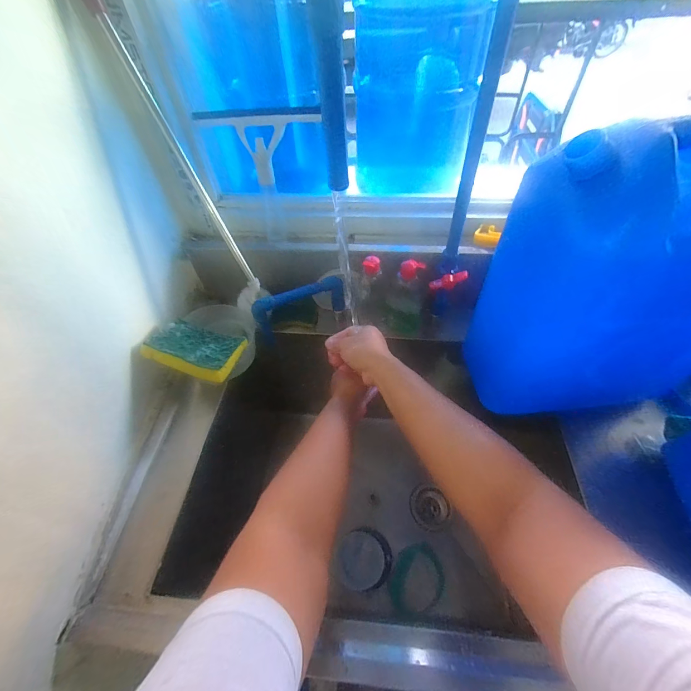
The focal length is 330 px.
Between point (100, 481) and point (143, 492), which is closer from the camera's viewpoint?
point (100, 481)

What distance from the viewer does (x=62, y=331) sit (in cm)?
40.1

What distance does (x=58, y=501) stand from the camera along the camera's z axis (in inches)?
15.68

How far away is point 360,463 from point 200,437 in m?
0.432

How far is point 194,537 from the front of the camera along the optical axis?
526mm

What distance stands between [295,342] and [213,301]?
211 mm

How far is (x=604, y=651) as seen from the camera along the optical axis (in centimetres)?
18.2

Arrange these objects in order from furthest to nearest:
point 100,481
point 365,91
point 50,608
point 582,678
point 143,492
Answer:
point 365,91
point 143,492
point 100,481
point 50,608
point 582,678

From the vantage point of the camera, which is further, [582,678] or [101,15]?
[101,15]

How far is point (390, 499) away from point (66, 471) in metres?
0.659

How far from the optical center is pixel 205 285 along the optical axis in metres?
0.738

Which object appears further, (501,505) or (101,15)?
(101,15)

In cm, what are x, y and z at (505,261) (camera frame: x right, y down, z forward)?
(21.5, -11.3, 44.6)

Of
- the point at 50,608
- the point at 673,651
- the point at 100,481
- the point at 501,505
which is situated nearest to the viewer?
the point at 673,651

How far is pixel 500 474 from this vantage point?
1.021 ft

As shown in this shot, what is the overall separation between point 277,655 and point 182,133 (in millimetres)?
716

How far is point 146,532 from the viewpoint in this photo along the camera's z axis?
0.485 metres

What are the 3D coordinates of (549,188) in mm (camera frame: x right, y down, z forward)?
(212, -164, 345)

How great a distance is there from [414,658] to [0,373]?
1.811 ft

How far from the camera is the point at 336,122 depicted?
68.9cm

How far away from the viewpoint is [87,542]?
17.41 inches

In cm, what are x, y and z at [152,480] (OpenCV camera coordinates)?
(-31.1, 21.7, 53.4)

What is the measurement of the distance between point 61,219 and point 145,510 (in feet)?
1.388
